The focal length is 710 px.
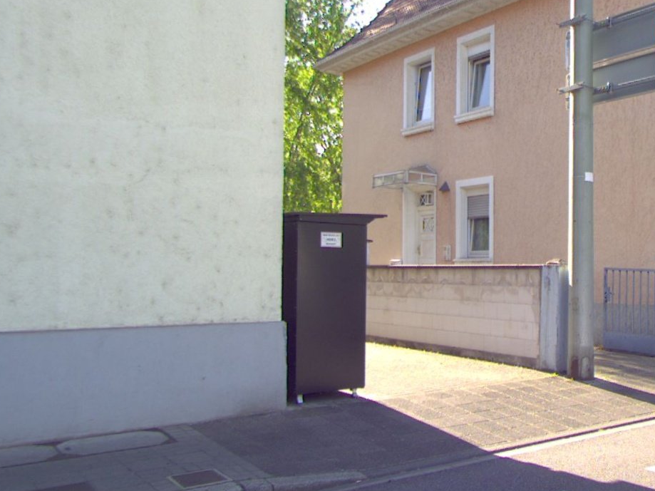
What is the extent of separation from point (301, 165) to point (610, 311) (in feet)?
58.1

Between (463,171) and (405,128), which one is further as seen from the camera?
(405,128)

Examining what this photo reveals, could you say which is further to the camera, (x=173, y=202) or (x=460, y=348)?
(x=460, y=348)

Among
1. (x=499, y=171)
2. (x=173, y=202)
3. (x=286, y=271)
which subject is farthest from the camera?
(x=499, y=171)

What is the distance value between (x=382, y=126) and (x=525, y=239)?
6.33 m

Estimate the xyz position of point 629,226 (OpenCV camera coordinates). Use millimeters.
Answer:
(5561, -348, 12360)

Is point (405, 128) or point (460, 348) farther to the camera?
point (405, 128)

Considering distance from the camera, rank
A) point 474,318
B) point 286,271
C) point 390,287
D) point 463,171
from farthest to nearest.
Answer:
point 463,171, point 390,287, point 474,318, point 286,271

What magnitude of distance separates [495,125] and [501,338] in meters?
6.63

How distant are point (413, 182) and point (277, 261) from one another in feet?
37.4

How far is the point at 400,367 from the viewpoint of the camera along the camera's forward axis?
9875 millimetres

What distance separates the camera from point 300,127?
31.9 meters

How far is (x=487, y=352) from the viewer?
35.0 ft

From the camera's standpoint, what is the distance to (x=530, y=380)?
8.70 meters

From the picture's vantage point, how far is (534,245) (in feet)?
47.4

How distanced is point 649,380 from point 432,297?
13.2 feet

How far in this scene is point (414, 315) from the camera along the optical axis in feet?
40.8

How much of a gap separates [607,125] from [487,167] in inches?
135

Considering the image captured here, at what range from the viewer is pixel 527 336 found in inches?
392

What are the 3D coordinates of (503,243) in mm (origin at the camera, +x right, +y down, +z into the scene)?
(3885, -55, 15281)

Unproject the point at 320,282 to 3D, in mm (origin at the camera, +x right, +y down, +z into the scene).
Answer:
(-58, 377, 7640)

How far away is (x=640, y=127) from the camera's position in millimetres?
12201

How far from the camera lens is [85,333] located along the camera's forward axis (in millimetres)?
6472
